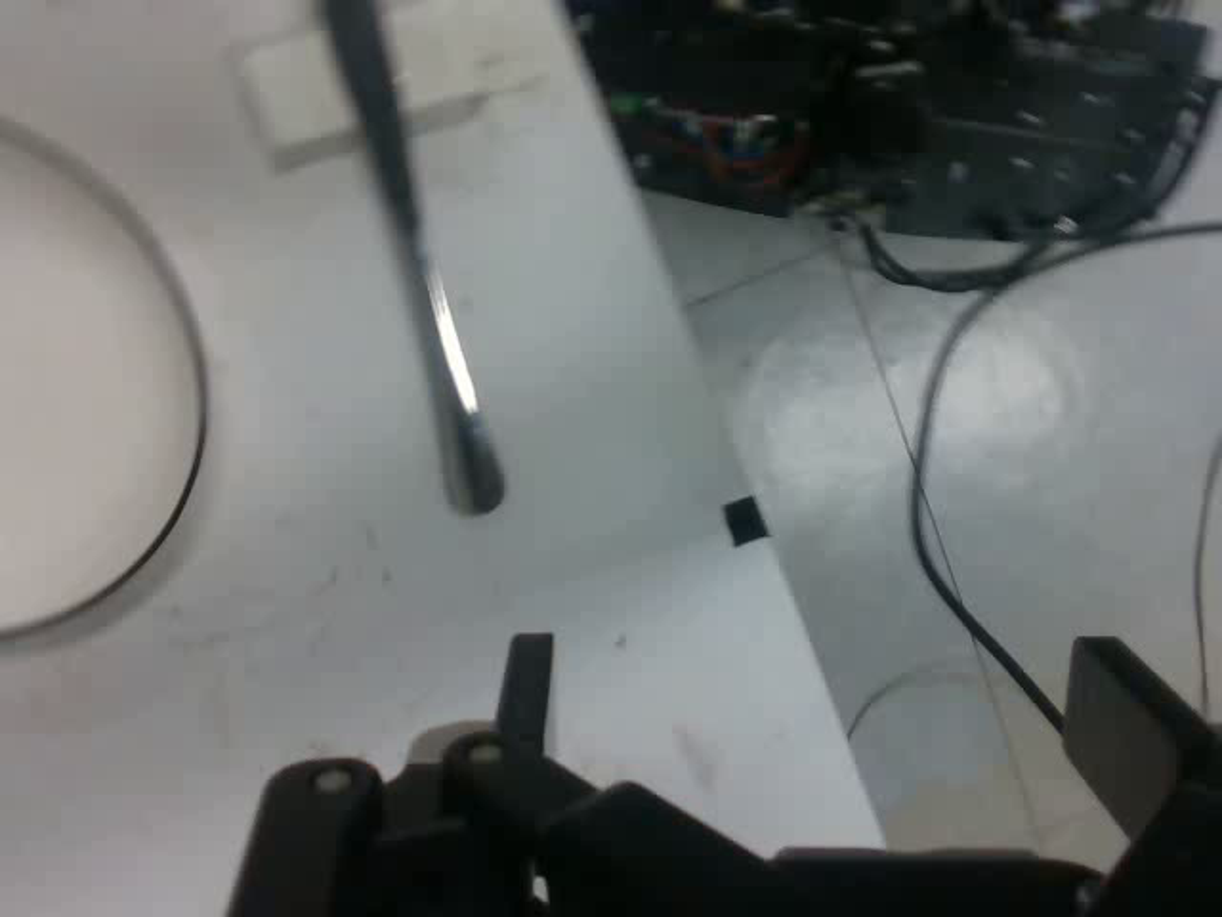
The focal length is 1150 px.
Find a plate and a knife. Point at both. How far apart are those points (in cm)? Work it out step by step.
Plate: at (117, 476), depth ≈ 40.8 cm
Knife: at (449, 384), depth ≈ 41.6 cm
Offset in the image plane ≈ 11.9 cm
Depth offset = 41.6 − 40.8 = 0.8 cm
Total distance = √(offset in the image plane² + depth offset²) = √(11.9² + 0.8²) = 11.9 cm
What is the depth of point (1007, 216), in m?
0.800
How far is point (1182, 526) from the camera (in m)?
1.112
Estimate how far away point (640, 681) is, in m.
0.454
